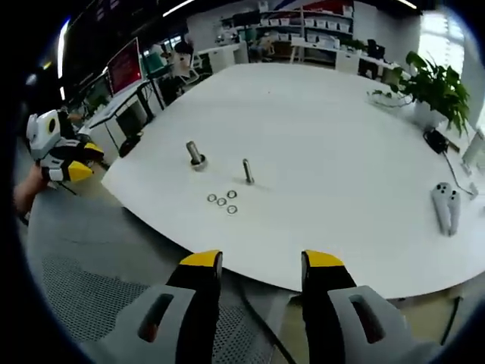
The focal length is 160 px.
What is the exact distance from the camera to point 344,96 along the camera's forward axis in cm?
51.8

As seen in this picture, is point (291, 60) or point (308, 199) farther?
point (291, 60)

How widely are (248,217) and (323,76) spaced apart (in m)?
0.85

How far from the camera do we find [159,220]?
28.0cm

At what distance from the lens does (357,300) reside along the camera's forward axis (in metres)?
0.04

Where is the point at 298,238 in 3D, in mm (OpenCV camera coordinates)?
(67, 89, 234)

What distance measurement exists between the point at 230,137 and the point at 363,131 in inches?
15.10

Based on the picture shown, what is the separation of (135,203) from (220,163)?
243 millimetres

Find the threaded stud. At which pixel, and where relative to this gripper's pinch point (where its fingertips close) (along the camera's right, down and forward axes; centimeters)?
(247, 171), offset (-2.5, -7.3, 15.6)

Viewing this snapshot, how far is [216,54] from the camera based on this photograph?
2.69 metres

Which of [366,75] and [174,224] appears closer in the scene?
[174,224]

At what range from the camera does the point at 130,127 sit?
167.1 cm

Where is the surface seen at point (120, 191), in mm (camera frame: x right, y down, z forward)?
(-396, 29, 349)

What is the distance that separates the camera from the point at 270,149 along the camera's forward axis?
1.182ft

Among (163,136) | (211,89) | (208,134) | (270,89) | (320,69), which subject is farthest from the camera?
(320,69)

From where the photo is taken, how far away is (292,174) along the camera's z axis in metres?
0.31

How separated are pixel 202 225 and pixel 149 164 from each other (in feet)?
0.92

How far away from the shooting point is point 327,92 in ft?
1.79
